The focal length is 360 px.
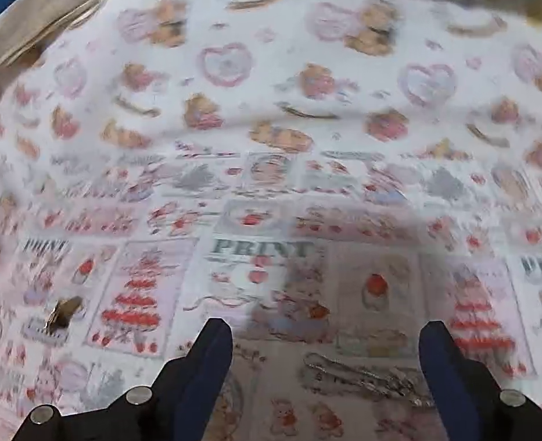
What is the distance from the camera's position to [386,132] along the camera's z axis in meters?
0.236

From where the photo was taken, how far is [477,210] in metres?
0.197

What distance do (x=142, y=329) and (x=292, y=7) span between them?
19.5 cm

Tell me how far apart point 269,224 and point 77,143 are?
0.651ft

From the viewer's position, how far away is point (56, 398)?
0.463 feet

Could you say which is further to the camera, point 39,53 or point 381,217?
point 39,53

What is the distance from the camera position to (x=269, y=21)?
0.632 ft

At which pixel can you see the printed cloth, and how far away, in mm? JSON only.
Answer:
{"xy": [266, 170], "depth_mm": 245}

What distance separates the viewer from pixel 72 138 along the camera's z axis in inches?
10.72

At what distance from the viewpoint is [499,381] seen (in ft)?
0.395

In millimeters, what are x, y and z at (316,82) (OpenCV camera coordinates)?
(27, -88, 215)

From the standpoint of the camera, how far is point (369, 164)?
0.781 ft

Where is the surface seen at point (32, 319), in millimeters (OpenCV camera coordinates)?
(-151, 58, 180)

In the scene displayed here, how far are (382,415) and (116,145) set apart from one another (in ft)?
0.903

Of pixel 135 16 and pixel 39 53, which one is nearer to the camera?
pixel 135 16

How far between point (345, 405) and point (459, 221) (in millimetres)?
130

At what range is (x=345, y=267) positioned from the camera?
0.175 m
